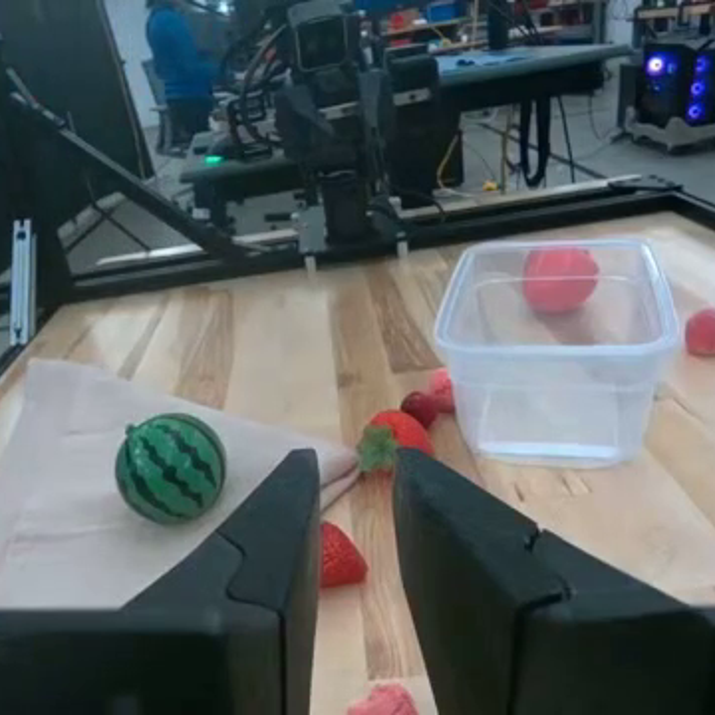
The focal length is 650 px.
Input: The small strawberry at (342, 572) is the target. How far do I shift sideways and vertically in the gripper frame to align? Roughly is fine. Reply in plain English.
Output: The sideways and vertical offset from the gripper's axis to the small strawberry at (342, 572) is 1cm to the right and 15cm down.
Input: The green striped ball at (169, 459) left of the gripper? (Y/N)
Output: Y
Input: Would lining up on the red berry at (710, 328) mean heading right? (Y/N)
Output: Y
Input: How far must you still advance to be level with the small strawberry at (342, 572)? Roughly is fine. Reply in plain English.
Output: About 16cm along the axis.
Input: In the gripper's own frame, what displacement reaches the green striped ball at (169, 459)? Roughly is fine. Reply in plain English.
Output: Move 8cm to the left, 12cm down and 21cm forward.
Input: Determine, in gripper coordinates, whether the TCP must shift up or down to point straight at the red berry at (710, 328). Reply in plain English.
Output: To aim directly at the red berry at (710, 328), the end effector must shift, in its own frame, down.
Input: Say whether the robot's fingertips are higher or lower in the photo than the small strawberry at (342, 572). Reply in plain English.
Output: In the photo, the robot's fingertips appear higher than the small strawberry at (342, 572).
